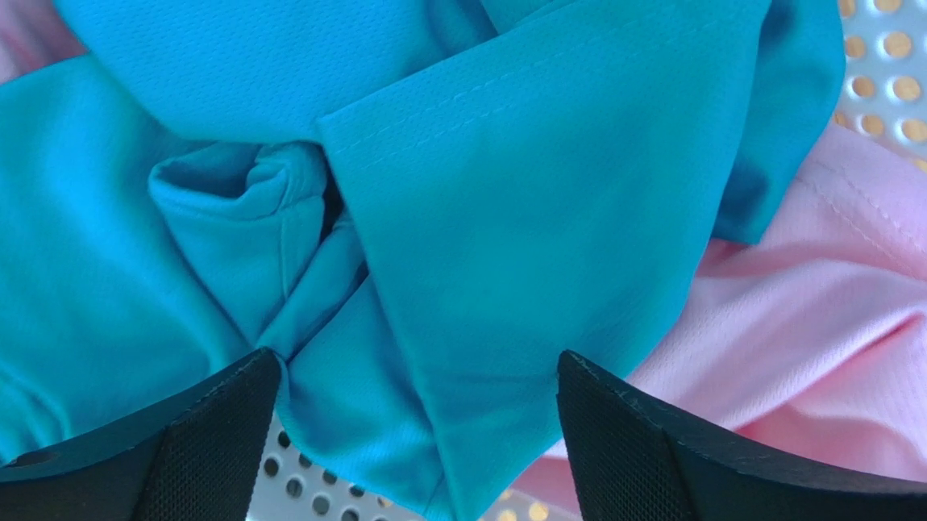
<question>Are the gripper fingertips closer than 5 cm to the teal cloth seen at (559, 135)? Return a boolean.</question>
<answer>False</answer>
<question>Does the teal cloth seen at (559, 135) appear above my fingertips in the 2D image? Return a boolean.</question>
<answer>True</answer>
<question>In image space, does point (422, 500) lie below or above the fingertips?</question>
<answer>Below</answer>
